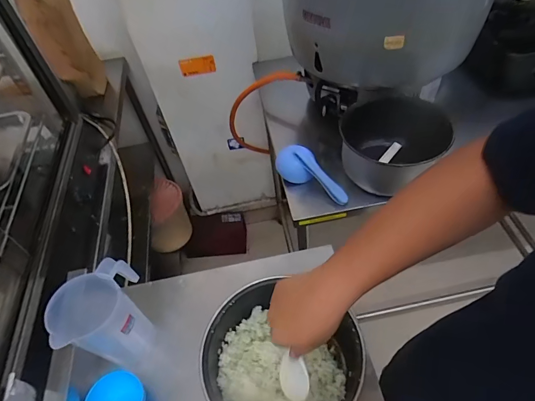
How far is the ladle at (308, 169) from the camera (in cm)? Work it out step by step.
Opposite edges: (275, 163), (347, 195)
Actual span ≈ 18.5 cm
Span in pixels = √((347 - 275)² + (195 - 163)²) = 79 px
Focal length ≈ 350 px
Distance from the camera = focal length · actual span / span in pixels = 350 · 18.5 / 79 = 82.0 cm
